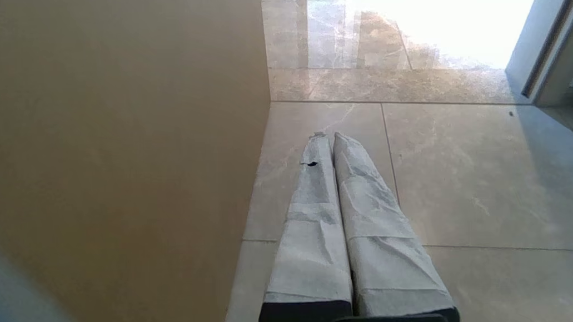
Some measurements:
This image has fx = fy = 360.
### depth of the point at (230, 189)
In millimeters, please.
768 millimeters from the camera.

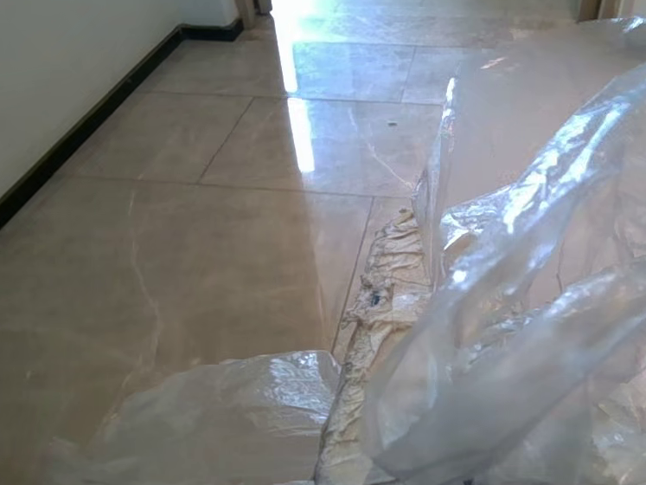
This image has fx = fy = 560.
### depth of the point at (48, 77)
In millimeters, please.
1376 millimeters from the camera.

